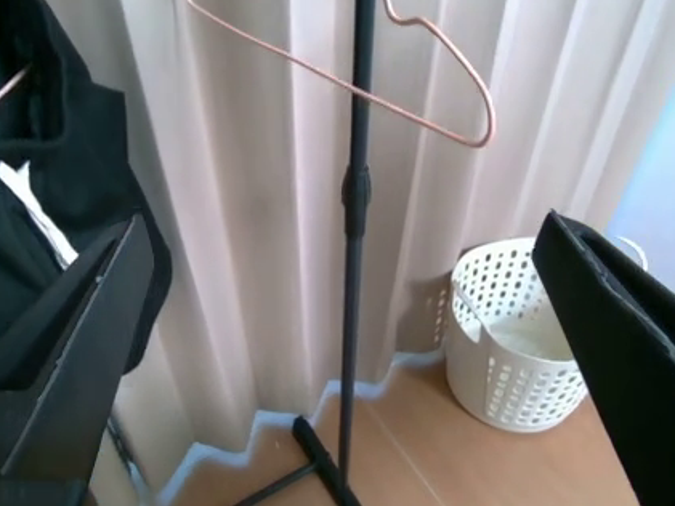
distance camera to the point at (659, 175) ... 1.36 m
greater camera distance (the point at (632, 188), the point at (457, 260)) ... The point at (632, 188)
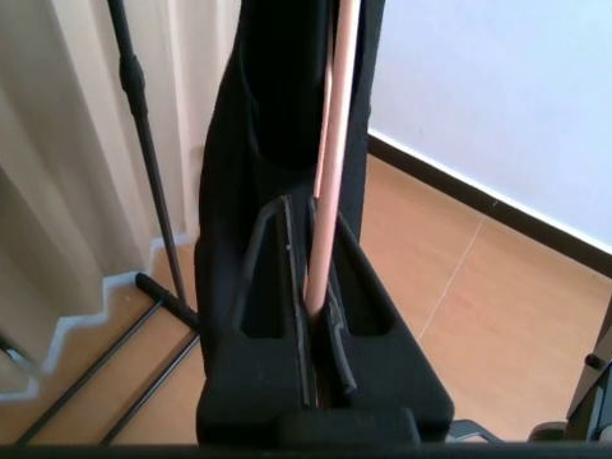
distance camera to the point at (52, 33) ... 0.63 m
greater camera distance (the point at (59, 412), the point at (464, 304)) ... The point at (464, 304)
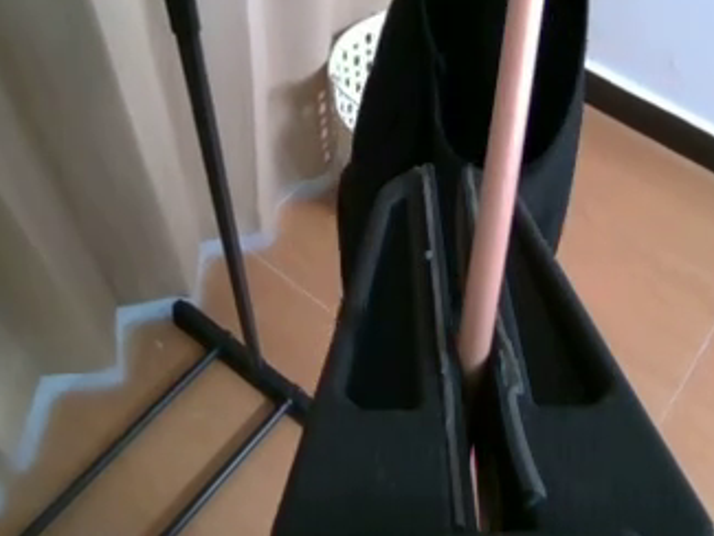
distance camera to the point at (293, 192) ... 1.47 m
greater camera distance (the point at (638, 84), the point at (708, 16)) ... The point at (638, 84)
